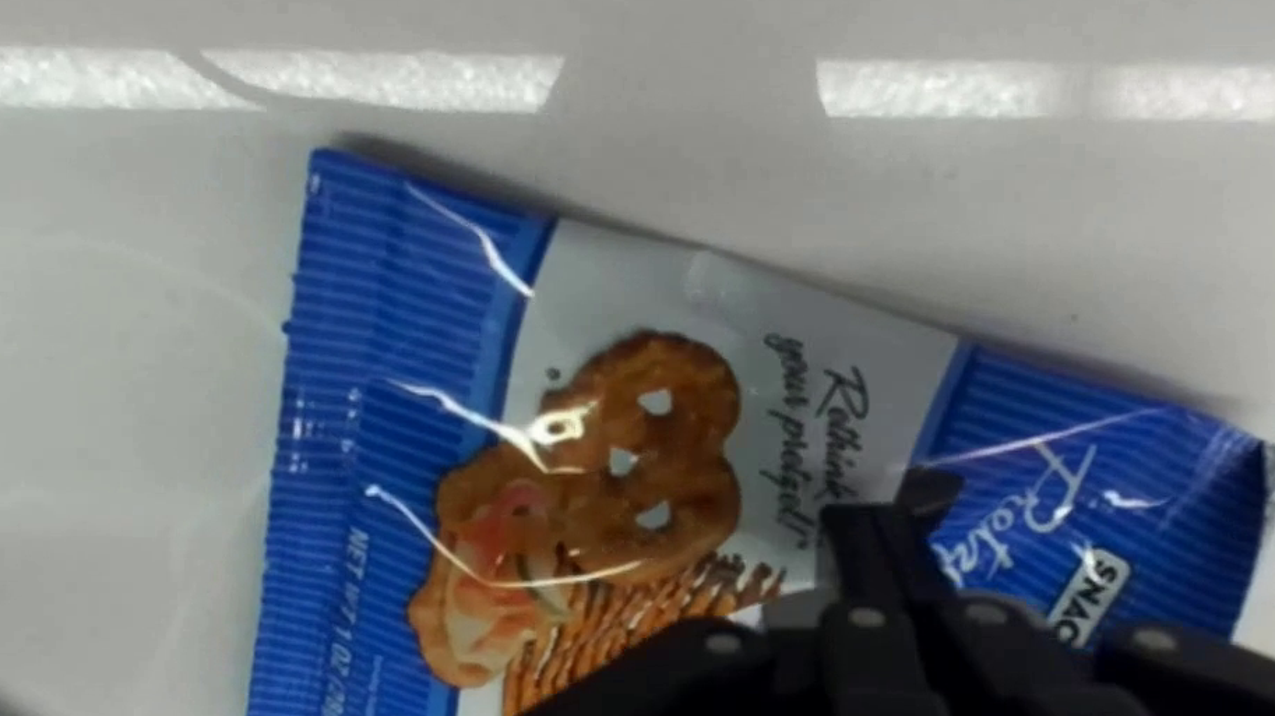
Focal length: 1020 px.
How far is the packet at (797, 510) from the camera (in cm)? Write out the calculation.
Actual size: about 17.9 cm
Edges: (277, 457), (1255, 558)
Size in the image = sqrt((1255 - 277)^2 + (558 - 457)^2) = 983 px
Distance from the camera = focal length * actual size / size in the image = 1020 * 17.9 / 983 = 18.6 cm
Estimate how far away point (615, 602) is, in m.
0.185
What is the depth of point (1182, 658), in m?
0.116
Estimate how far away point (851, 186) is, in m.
0.171
